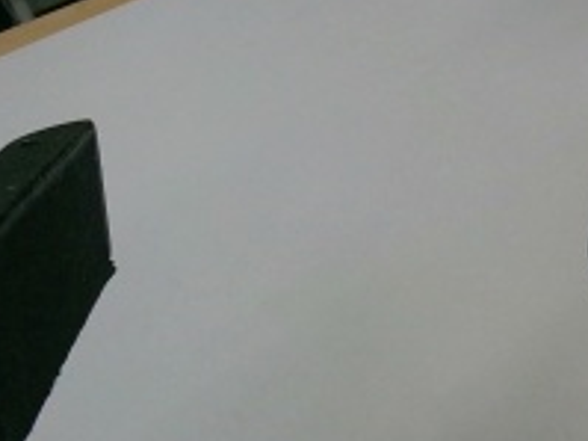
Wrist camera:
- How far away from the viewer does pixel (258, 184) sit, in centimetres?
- About 27.9 cm.
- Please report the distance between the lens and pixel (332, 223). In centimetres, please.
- About 25.3 cm.
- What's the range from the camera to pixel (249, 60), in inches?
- About 14.5 in.
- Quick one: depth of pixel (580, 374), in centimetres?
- About 18.6 cm.
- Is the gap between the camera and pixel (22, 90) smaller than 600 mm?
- Yes.
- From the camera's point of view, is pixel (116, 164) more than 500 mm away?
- No.
